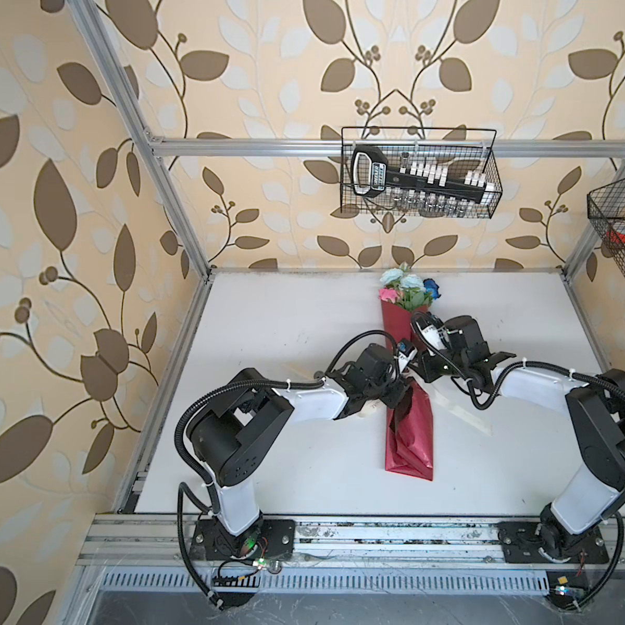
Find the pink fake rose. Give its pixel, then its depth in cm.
(388, 295), 109.2 cm
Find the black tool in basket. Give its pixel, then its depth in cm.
(372, 176), 87.9 cm
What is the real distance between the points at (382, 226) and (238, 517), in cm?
82.5
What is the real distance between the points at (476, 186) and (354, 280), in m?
0.481
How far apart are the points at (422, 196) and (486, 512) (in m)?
0.701
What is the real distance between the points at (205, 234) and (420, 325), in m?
0.740
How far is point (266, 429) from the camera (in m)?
0.480
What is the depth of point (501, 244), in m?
1.184
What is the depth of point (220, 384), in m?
0.975
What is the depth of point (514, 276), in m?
1.223
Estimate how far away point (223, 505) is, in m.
0.576
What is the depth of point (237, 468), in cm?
47.4
